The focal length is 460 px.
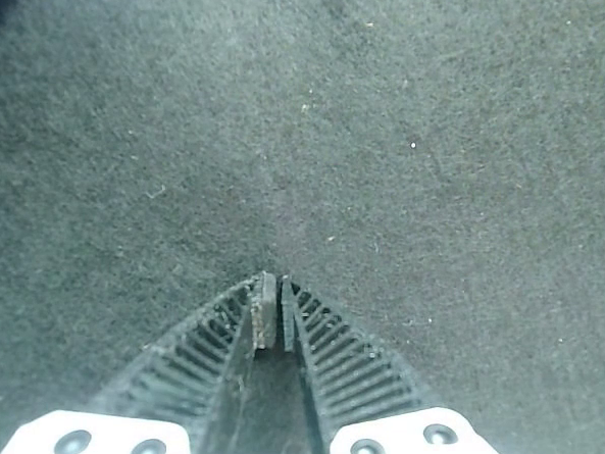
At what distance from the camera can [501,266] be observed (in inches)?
4.93

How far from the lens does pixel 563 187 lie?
4.94 inches

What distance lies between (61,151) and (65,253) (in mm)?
26

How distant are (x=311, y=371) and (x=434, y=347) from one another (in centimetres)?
5.0

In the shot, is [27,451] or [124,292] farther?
[124,292]

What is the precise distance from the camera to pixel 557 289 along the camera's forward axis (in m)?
0.13

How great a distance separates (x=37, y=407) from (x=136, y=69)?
3.58 inches

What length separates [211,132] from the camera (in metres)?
0.12

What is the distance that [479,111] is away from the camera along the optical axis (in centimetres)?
12.4

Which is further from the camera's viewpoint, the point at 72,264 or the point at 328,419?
the point at 72,264

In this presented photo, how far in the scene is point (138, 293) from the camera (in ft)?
0.40

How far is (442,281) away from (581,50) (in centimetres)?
7.3

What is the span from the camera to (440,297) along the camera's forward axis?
125mm

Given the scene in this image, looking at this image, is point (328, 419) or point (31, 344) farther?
point (31, 344)

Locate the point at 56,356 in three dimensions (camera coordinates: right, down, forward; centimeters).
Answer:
(-6.4, 3.4, 12.1)

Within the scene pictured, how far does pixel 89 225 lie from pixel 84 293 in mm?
18

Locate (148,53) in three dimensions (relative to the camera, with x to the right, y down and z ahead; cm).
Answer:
(-3.9, -4.4, 11.6)

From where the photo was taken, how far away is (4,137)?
4.52 inches

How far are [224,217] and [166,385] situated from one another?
4.8cm

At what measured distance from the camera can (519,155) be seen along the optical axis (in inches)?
4.90

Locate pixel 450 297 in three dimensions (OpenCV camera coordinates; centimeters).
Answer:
(4.0, 1.9, 12.5)
